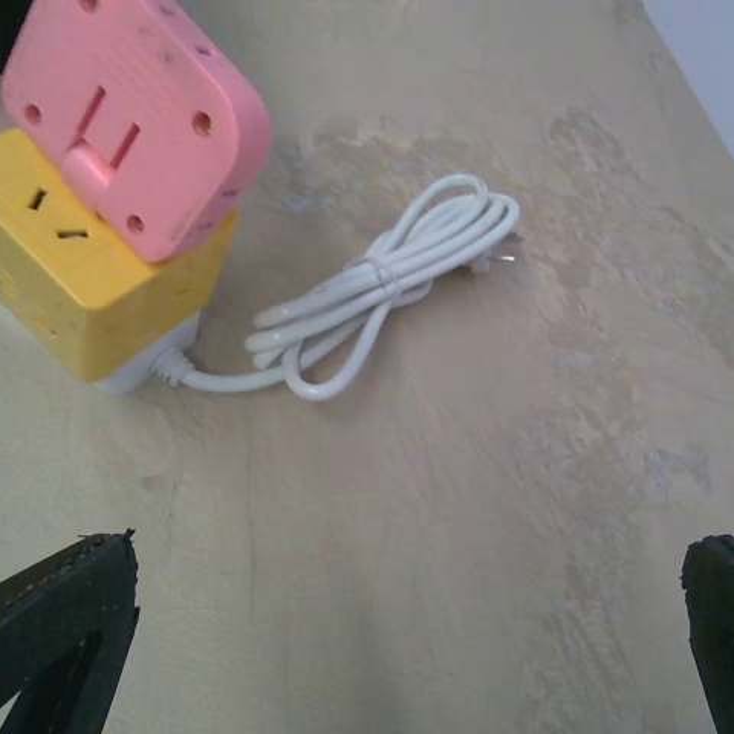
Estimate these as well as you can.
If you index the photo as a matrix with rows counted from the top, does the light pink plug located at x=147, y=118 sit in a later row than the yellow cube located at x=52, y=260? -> No
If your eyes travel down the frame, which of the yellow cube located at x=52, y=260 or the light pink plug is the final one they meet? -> The yellow cube
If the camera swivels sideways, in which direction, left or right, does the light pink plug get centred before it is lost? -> Left
